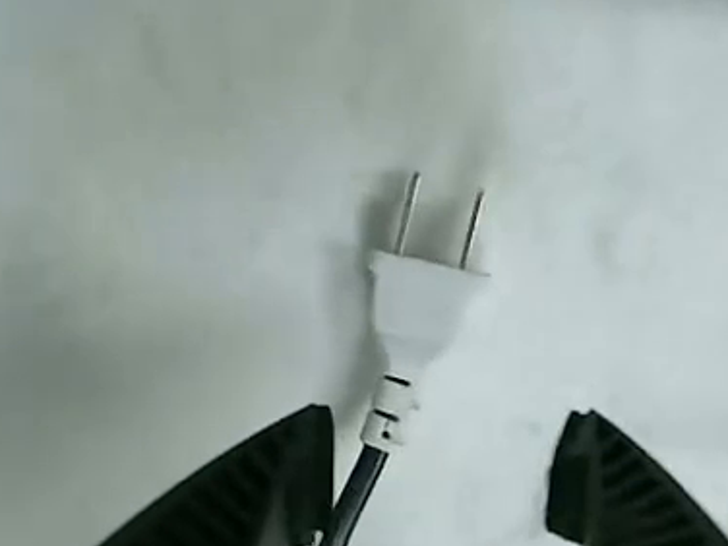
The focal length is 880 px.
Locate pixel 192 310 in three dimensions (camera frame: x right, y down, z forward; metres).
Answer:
(-0.034, 0.008, 0.175)

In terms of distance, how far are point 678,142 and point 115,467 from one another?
129 mm

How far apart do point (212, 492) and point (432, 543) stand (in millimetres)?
87

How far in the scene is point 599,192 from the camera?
0.557ft

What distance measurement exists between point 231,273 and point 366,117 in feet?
0.13

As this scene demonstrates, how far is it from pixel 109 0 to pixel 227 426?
0.09 metres

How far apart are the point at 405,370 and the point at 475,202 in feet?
0.12

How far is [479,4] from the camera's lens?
0.540 feet

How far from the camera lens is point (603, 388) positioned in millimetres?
177

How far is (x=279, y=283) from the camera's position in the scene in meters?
0.17

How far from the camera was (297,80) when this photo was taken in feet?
0.55

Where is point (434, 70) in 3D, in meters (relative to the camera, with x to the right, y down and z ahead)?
(0.013, -0.038, 0.167)

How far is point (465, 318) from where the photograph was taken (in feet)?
0.57

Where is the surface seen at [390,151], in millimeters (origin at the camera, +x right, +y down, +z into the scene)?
(5, -23, 169)

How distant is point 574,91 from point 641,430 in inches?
2.72

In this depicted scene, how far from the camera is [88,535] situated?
18.4cm

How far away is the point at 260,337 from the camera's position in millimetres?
176

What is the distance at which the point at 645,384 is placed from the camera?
0.18 metres
